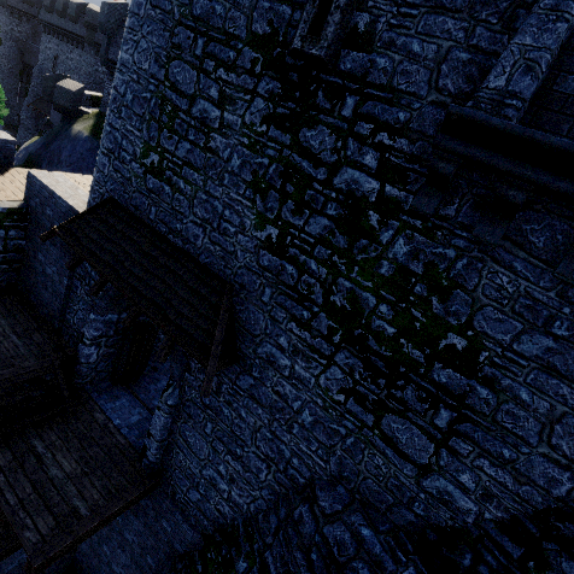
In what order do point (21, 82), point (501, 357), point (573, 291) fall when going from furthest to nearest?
point (21, 82), point (501, 357), point (573, 291)

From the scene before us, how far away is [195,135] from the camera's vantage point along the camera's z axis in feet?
25.1

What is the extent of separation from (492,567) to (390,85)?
7032 millimetres

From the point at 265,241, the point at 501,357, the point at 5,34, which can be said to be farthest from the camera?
the point at 5,34

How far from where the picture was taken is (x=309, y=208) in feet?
21.6

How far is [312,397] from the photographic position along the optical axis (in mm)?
7105

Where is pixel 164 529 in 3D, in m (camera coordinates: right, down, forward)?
(-3.09, 6.06, 9.78)

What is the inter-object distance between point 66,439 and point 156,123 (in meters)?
7.92

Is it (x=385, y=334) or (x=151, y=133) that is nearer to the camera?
(x=385, y=334)

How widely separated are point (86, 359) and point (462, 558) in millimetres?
9553

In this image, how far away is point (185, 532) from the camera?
9.37 meters

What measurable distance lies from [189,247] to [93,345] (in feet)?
15.3

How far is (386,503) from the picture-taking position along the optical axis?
6.66 meters

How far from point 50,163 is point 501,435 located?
1123 inches

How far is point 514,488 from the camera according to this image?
18.5 ft

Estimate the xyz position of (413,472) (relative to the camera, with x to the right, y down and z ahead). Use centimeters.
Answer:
(197, 291, 635)

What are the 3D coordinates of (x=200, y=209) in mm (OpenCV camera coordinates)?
(-1804, -1624, 7863)

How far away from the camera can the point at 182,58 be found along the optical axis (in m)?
7.55

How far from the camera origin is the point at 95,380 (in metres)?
11.3

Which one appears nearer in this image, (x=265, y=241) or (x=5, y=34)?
(x=265, y=241)

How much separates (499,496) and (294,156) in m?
5.99

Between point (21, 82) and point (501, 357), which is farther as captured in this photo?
point (21, 82)

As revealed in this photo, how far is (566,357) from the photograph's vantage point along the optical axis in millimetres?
5089
